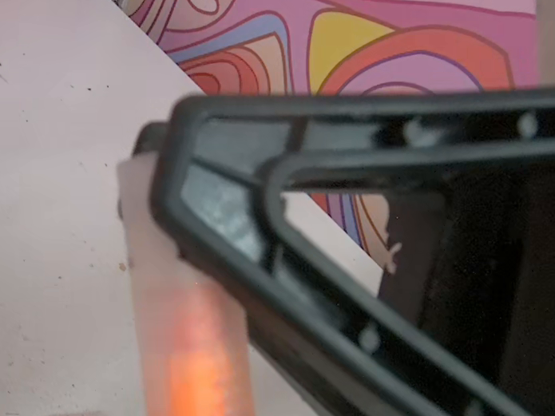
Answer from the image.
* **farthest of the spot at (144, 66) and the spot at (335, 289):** The spot at (144, 66)
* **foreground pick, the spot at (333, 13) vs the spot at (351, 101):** The spot at (351, 101)
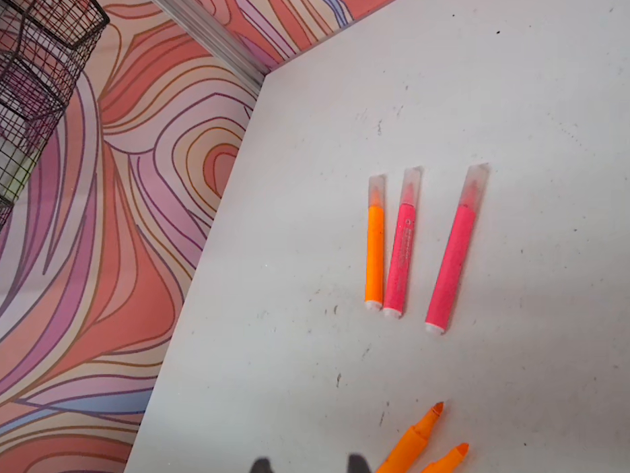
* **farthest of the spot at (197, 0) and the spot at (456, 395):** The spot at (197, 0)
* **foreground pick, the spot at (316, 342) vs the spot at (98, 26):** The spot at (316, 342)
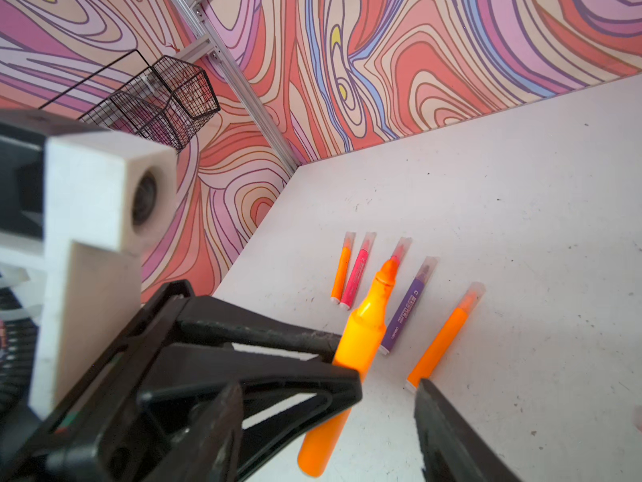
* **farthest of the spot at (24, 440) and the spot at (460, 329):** The spot at (460, 329)
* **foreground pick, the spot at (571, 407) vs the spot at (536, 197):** The spot at (571, 407)
